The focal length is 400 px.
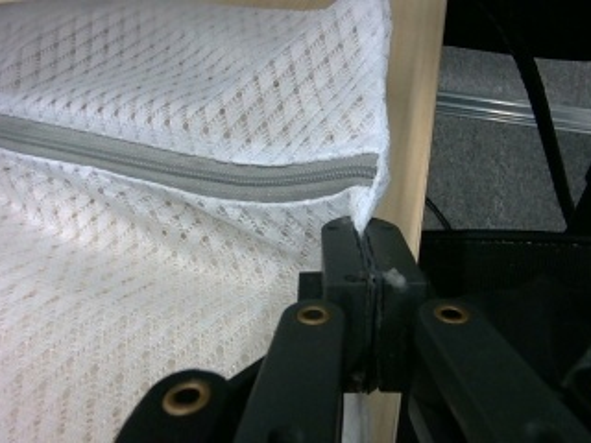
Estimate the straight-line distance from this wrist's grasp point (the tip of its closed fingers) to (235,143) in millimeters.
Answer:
59

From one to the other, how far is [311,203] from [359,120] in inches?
1.55

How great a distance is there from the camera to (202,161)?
0.137 meters

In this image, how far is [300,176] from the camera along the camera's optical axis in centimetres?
12.7

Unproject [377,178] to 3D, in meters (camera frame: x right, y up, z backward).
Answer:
(0.025, 0.013, -0.119)

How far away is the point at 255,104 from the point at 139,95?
49 mm

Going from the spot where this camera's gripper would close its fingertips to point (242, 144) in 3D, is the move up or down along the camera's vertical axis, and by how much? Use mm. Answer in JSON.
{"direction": "up", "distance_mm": 33}

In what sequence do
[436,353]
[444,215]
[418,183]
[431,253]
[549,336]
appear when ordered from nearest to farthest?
[436,353] → [418,183] → [549,336] → [431,253] → [444,215]

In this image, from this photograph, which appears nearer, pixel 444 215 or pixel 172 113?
pixel 172 113

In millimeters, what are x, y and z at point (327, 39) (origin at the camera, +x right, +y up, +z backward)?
(13, 69, -151)

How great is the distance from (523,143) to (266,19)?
871mm

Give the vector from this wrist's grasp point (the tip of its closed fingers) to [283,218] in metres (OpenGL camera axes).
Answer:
(-0.022, 0.007, -0.006)

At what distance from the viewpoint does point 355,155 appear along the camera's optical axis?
0.129 meters

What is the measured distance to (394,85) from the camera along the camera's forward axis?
167 mm

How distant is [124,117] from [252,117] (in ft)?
0.157

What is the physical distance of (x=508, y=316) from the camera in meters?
0.171

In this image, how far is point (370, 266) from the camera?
0.081 m

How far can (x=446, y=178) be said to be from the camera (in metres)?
0.829

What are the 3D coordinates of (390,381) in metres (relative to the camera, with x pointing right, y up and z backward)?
(0.019, -0.032, -0.078)

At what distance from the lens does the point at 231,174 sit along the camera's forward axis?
0.431ft

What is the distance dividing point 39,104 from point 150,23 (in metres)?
0.063

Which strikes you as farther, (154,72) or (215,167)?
(154,72)

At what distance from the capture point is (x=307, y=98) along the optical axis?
147mm

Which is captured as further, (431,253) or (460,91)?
(460,91)

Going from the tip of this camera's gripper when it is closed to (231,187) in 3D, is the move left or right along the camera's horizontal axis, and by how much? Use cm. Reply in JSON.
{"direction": "left", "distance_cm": 3.8}

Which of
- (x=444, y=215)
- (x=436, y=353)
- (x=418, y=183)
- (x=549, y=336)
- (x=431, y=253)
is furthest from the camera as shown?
(x=444, y=215)

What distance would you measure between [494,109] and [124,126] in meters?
0.952
